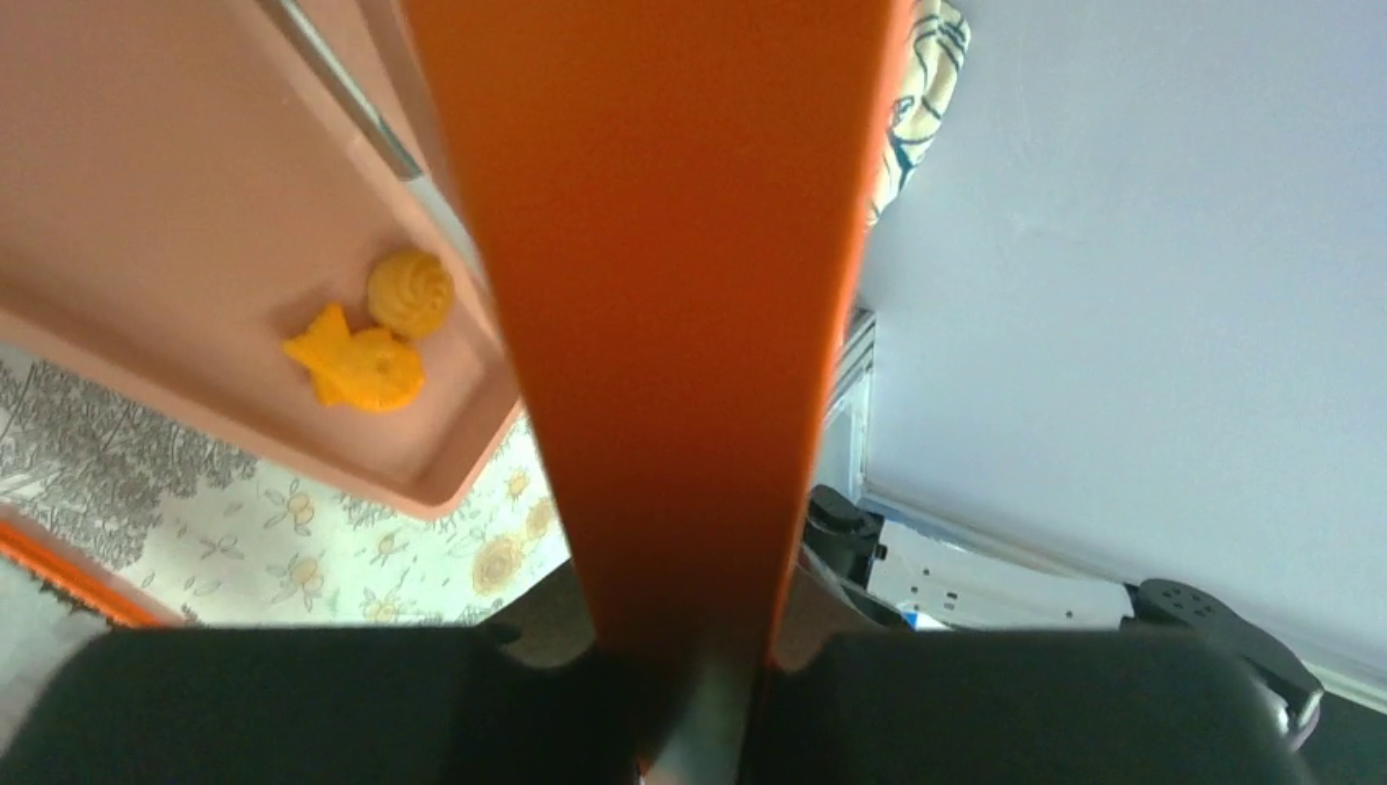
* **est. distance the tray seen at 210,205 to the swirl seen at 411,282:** 7.9 cm
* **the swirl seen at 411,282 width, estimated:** 3.6 cm
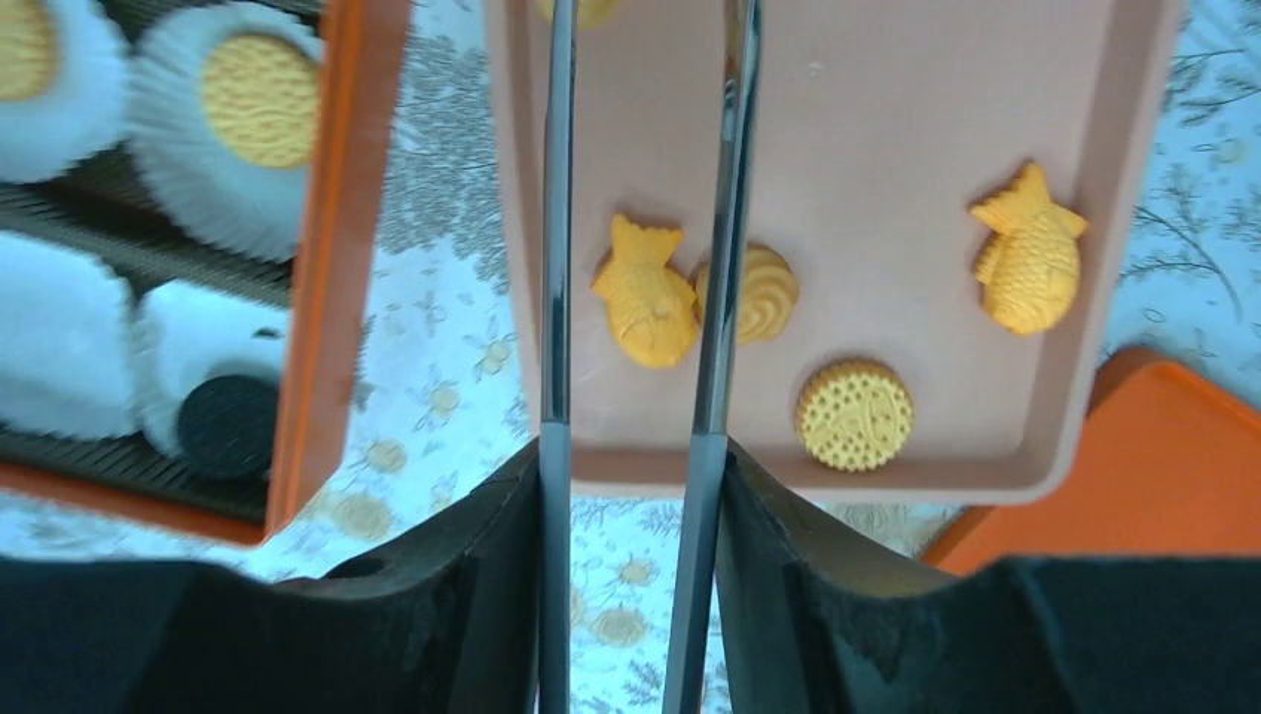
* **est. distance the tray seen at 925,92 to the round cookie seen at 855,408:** 12.4 cm
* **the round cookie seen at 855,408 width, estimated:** 4.9 cm
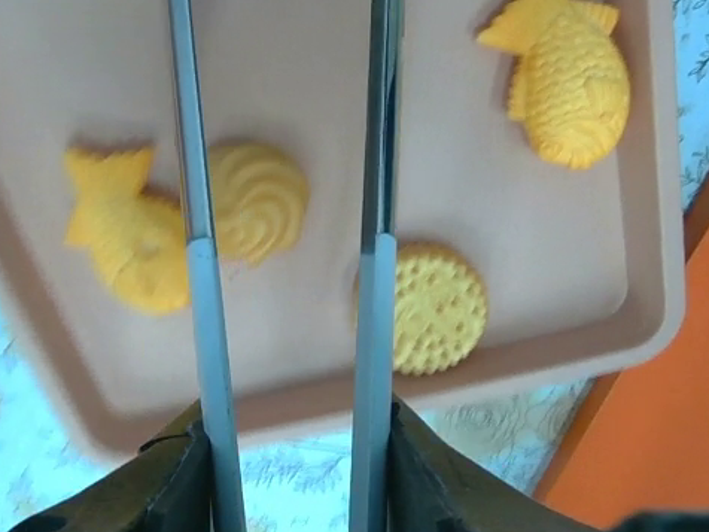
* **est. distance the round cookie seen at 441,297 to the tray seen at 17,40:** 16.2 cm
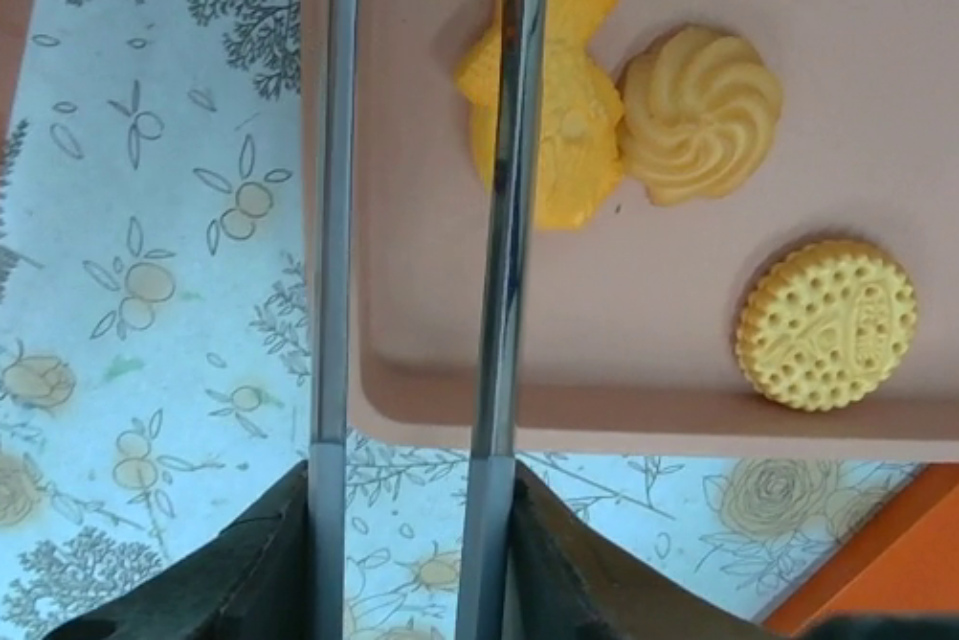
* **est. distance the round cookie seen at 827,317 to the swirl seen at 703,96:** 7.1 cm
